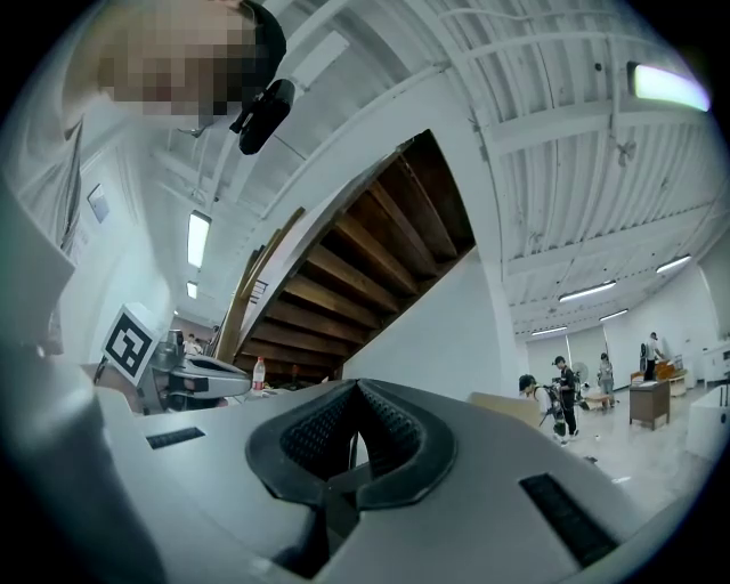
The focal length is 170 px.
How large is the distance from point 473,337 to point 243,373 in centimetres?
165.7

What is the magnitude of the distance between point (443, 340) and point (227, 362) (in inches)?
76.43

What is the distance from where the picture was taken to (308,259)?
1.019 meters

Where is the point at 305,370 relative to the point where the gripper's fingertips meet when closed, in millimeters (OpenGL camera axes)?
(-673, -873, -1783)

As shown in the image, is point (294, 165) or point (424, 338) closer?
point (294, 165)

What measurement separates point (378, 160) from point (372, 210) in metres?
0.298

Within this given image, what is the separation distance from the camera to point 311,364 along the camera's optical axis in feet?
6.002

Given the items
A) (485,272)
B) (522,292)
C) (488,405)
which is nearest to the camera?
(488,405)

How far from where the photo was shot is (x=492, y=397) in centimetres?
106.0

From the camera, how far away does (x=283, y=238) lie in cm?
130.8

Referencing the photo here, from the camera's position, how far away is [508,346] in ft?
4.502

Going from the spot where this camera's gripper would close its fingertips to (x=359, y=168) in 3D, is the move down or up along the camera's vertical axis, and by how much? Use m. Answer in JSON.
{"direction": "up", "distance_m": 0.767}

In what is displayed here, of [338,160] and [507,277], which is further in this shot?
[507,277]

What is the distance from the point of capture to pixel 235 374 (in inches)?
7.62

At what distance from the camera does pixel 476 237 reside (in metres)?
1.273

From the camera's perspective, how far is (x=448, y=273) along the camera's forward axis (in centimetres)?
165.8

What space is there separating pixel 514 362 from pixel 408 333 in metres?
1.323

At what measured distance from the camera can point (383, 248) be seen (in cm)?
130.9

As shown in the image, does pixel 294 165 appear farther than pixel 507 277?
No

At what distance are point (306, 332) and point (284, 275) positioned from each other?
2.595 ft

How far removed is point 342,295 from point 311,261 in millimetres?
521

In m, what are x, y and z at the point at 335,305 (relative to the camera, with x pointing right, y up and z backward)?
(-0.220, -0.106, -1.416)

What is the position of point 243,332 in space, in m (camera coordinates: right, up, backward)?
(-1.001, -0.338, -1.264)

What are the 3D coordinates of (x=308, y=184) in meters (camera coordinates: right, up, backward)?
(-0.343, 0.691, -0.966)

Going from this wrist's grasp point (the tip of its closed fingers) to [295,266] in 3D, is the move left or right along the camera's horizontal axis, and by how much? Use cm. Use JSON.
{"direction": "left", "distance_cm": 39.5}

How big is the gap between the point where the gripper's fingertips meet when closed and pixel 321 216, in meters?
1.071

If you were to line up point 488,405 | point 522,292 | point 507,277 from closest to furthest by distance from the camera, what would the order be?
point 488,405, point 507,277, point 522,292
